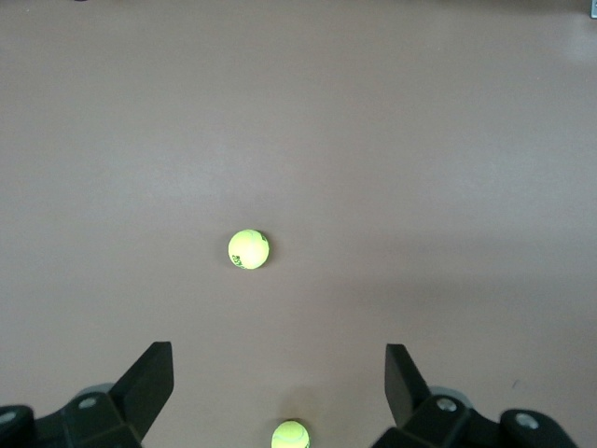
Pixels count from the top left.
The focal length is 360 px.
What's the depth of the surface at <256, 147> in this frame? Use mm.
Close to 638 mm.

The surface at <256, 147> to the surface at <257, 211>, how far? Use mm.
Roughly 114 mm in a straight line.

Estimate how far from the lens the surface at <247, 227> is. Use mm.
Maybe 649 mm.

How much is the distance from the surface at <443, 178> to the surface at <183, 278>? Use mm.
Best guess: 500 mm.

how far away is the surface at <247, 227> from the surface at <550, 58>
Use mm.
Best guess: 601 mm.

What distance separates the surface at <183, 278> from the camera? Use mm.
About 659 mm.

